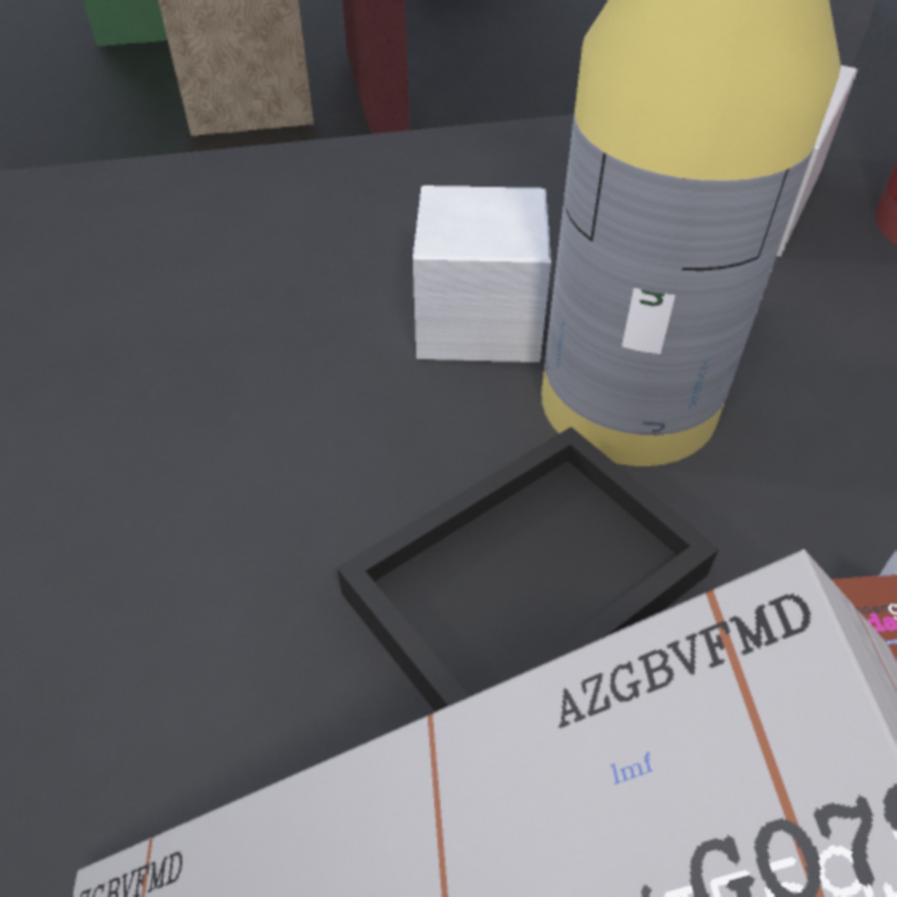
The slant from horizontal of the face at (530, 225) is 0°.
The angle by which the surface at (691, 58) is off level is 62°.
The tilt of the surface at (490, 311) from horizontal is 90°.
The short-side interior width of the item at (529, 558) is 5 cm.
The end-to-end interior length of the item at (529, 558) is 8 cm.
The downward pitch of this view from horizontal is 48°.
